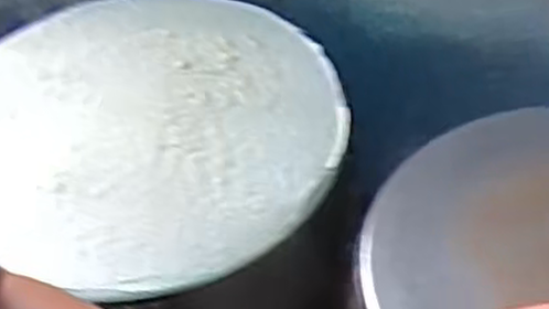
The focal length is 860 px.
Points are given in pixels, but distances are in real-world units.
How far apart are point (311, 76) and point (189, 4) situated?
0.590 feet

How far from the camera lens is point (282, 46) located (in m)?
0.860

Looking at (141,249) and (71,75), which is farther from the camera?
(71,75)

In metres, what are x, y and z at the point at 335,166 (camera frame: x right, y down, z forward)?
(0.051, 0.010, 0.723)

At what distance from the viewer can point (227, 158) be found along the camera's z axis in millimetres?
746

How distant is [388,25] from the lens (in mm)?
1002

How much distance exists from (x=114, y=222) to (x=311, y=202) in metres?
0.162

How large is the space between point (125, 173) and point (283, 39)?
234 millimetres

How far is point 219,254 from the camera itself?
665 mm

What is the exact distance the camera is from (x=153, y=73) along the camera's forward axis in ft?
2.764

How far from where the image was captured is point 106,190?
0.719 meters

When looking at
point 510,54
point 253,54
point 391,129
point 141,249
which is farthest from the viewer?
point 391,129

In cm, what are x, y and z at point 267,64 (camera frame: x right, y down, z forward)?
(-0.7, -8.7, 83.9)

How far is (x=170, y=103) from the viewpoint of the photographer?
2.627 ft

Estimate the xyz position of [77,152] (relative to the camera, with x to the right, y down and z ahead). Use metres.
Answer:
(-0.175, -0.002, 0.761)

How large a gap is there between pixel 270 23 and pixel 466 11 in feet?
0.710

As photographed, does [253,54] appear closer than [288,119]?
No

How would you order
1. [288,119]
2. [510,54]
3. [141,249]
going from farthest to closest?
1. [510,54]
2. [288,119]
3. [141,249]

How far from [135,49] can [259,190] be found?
0.841ft

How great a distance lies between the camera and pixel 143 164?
74.1 centimetres

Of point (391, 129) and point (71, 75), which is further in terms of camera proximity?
point (391, 129)

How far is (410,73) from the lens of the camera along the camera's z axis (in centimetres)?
101.5

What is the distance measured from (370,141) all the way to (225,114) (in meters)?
0.354
